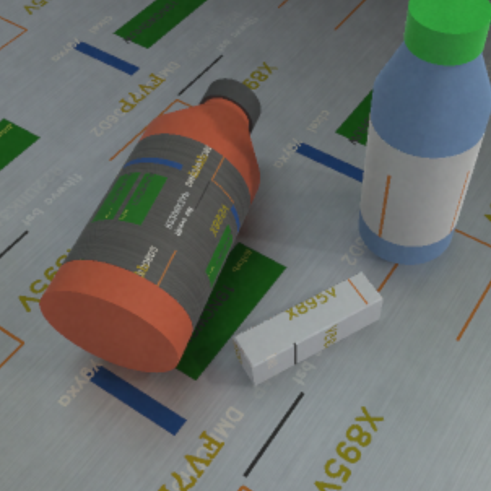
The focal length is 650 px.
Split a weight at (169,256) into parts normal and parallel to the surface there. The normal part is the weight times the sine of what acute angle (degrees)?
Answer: 52
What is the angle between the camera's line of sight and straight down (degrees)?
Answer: 38
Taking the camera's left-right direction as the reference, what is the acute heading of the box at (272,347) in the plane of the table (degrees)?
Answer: 28
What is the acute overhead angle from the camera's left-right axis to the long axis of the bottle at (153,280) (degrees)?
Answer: 70
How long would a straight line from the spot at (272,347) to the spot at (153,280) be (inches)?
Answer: 2.3
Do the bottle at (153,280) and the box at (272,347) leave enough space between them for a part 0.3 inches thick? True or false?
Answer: true
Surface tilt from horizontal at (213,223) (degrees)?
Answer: 60
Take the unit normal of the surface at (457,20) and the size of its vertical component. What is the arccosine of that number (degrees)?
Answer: 0
